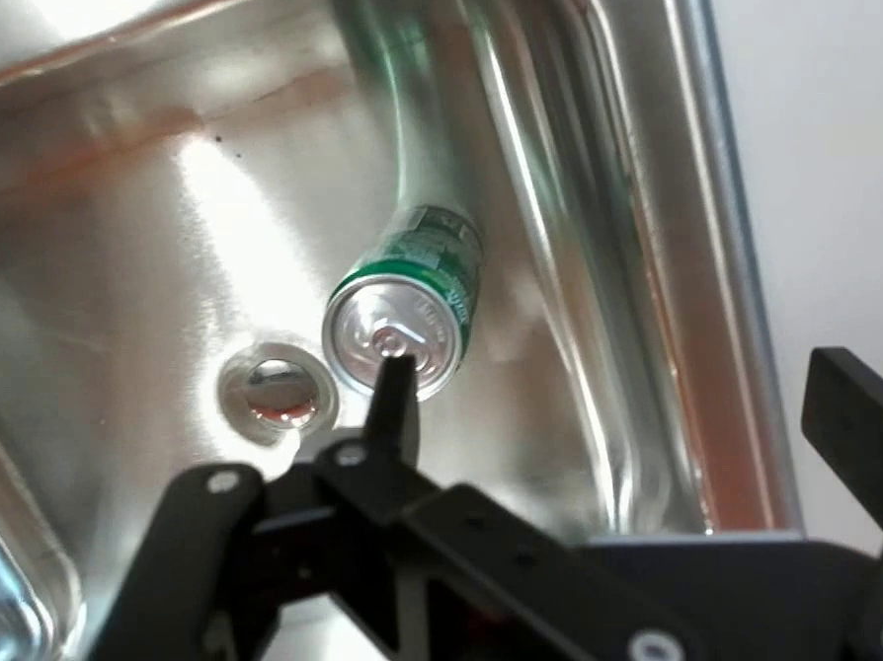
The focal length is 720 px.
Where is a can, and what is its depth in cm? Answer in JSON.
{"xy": [434, 252], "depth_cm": 28.2}
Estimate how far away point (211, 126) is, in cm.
32.3
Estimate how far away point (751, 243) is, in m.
0.237
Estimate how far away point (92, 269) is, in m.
0.354
